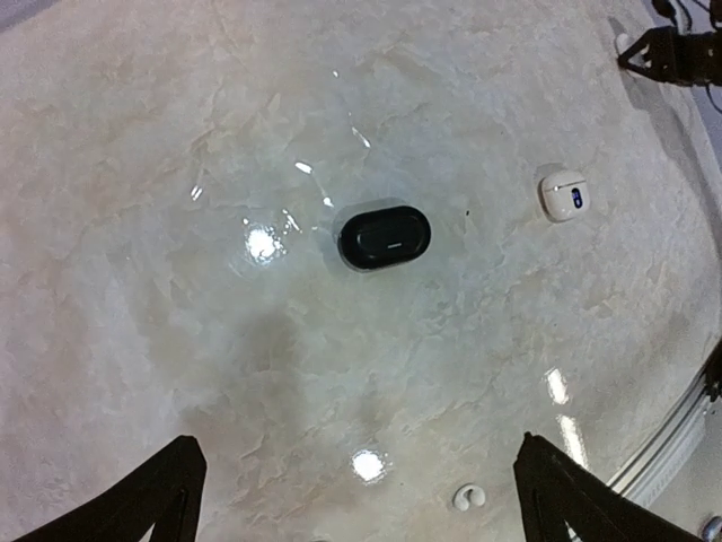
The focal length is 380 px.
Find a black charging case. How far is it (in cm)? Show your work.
Pixel: (385, 237)
Edge pixels: (338, 247), (430, 229)
Span in the image = sqrt((430 - 338)^2 + (247 - 229)^2) = 94 px
Physical span: about 6.8 cm
Depth = focal length * physical span / span in the image = 380 * 6.8 / 94 = 27.5 cm
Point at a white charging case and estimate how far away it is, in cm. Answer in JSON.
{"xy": [565, 191], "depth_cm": 30.6}
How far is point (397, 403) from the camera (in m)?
0.28
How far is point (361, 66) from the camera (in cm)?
29.1
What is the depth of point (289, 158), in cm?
27.3
